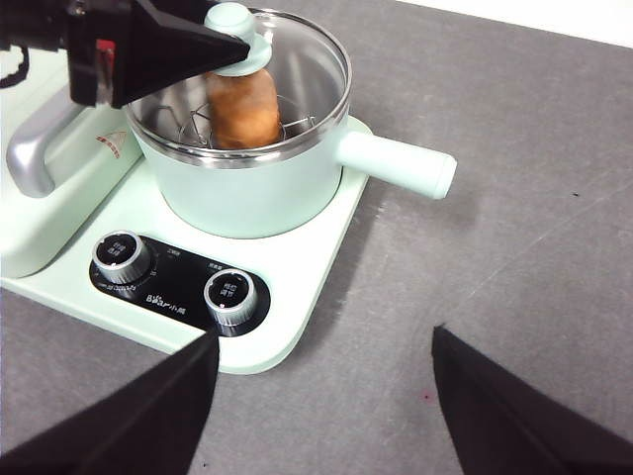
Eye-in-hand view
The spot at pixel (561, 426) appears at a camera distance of 75 mm.
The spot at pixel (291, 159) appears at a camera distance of 284 mm.
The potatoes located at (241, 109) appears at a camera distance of 302 mm.
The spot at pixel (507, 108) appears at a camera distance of 518 mm.
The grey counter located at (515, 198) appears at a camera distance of 441 mm.
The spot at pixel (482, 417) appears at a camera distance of 90 mm.
